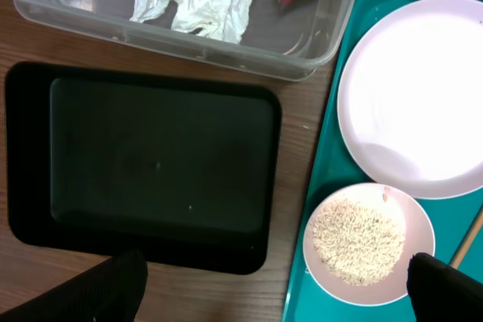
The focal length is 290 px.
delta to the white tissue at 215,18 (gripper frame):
6 cm left, then 7 cm up, then 24 cm forward.
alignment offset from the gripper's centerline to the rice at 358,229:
8 cm right, then 12 cm down.
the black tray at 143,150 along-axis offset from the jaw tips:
22 cm.
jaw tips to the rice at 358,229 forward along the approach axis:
17 cm.
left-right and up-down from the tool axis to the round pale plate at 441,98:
16 cm right, then 0 cm up.
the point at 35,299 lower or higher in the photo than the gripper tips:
Lower.
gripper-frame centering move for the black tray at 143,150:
15 cm left, then 6 cm down.
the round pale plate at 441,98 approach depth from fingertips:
22 cm.
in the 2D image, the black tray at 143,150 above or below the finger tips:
Above.
